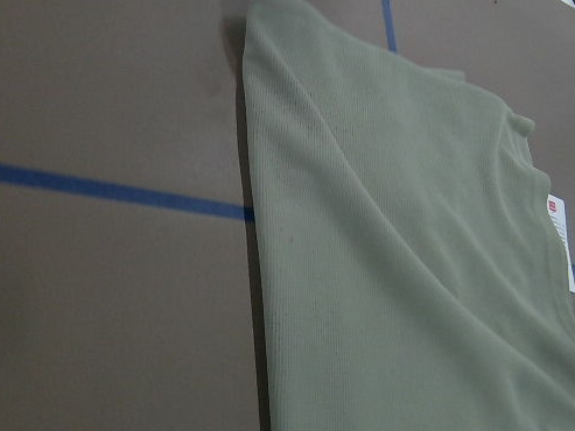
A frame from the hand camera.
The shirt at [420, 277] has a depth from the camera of 38.8 centimetres.
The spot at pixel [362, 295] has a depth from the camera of 36.2 centimetres.
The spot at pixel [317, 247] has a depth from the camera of 35.2 centimetres.
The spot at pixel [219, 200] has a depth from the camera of 32.9 centimetres.
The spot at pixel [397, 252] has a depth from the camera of 38.6 centimetres.
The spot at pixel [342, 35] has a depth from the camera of 44.1 centimetres.
